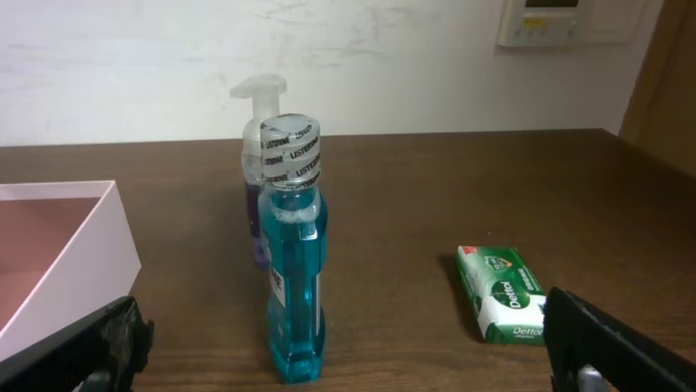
Which horizontal direction in the frame should the gripper slide to line up with the green soap packet? Answer: Right.
With a reach of 9.8 inches from the fingertips, would the gripper be unable to touch the teal mouthwash bottle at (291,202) without moving the arm? True or false? Answer: False.
Which direction on screen, down or up, brings the teal mouthwash bottle to the green soap packet? Answer: Down.
Moving forward 3 inches, would the gripper's fingertips go farther than the green soap packet? True or false? Answer: False.
